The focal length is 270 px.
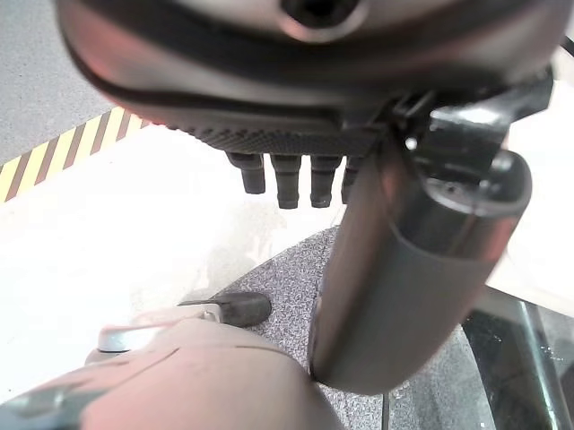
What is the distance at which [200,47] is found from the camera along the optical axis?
0.049 m

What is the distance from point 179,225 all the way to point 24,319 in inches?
12.96

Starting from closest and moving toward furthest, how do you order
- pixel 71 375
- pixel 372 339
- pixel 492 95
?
pixel 492 95, pixel 372 339, pixel 71 375

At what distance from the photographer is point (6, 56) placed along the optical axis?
0.656 meters

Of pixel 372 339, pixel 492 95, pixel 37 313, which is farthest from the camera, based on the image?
pixel 37 313

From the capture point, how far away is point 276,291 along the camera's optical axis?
61.6 centimetres

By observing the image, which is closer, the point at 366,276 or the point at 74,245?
the point at 366,276

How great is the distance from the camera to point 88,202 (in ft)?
1.968

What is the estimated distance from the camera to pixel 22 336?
0.506 metres

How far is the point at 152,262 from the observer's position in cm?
58.8

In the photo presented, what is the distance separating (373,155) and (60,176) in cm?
77.9

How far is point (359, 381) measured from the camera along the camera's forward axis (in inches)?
3.40

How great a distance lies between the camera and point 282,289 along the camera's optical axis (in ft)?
2.033

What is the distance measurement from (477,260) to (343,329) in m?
0.041

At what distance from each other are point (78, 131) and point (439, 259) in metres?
0.833

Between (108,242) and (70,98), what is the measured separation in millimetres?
384

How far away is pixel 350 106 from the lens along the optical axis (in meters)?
0.056

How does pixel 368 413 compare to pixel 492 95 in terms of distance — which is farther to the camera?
pixel 368 413

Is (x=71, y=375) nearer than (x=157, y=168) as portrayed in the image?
Yes

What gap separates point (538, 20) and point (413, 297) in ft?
0.189

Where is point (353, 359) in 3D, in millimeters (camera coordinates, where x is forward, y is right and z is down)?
(83, 17, 41)

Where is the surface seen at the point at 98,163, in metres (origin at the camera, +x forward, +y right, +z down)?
(0.627, -0.462, -0.145)

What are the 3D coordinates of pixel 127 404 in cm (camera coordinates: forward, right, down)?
(9.4, -5.9, 6.1)
